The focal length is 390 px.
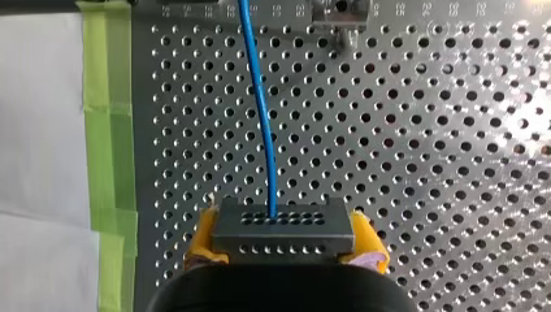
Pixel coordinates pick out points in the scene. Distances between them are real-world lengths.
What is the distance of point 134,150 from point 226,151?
0.302 feet

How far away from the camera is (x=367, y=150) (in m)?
0.334

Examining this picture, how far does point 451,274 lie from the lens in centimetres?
33.7

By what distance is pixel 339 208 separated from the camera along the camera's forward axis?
120 mm

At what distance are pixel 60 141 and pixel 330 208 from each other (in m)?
0.357

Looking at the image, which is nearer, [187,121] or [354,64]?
[354,64]

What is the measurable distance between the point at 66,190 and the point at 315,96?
266 mm

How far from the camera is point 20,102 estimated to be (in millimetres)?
393

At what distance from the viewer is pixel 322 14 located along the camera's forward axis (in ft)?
0.676

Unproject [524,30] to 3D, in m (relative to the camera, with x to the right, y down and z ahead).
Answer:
(0.188, -0.104, 0.298)

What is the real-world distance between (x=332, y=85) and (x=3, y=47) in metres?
0.326

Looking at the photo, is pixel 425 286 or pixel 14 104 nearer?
pixel 425 286

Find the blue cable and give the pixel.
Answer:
[260,111]

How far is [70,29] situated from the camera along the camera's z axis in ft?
1.209

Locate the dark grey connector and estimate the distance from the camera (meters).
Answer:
[282, 226], 0.113 meters

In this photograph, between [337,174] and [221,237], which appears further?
[337,174]

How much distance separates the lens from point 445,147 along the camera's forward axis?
32.2 centimetres

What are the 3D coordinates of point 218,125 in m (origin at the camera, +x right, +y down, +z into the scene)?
(-0.053, -0.038, 0.359)

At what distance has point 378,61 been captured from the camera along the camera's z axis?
0.321m
